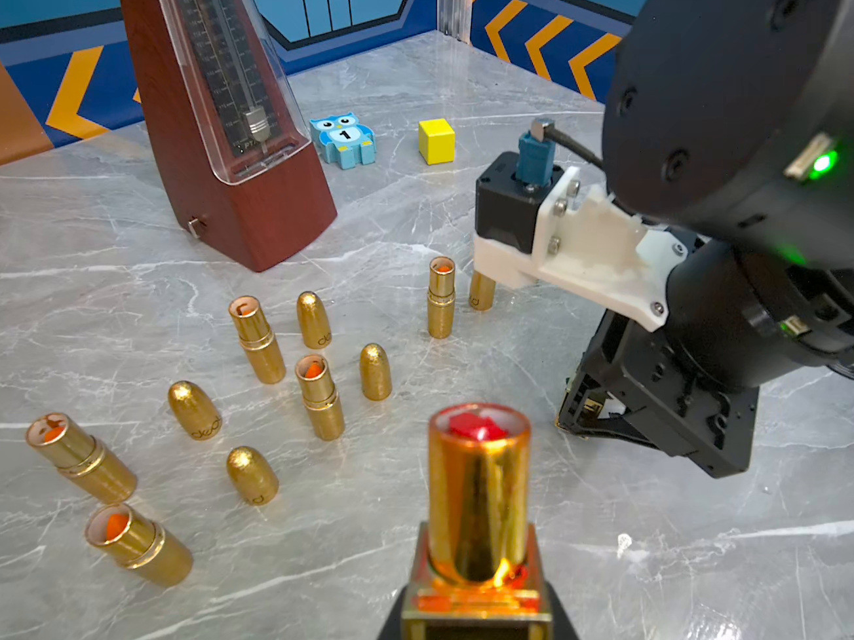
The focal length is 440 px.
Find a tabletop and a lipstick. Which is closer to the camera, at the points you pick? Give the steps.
Tabletop: pixel (714, 583), depth ~ 23.9 cm
Lipstick: pixel (479, 502), depth ~ 6.7 cm
Compare the depths: 6.7 < 23.9
Closer to the camera: lipstick
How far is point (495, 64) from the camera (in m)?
0.637
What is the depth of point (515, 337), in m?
0.331
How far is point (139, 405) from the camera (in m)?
0.270
